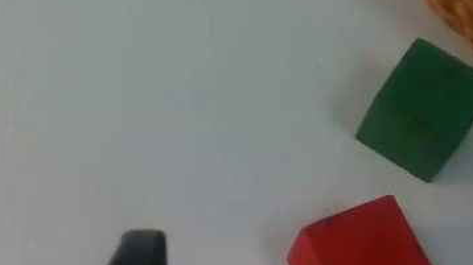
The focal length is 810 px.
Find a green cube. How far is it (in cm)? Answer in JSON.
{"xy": [430, 100], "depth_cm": 42.5}
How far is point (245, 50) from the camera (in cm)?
49.6
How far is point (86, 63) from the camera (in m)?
0.485
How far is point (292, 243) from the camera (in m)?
0.432
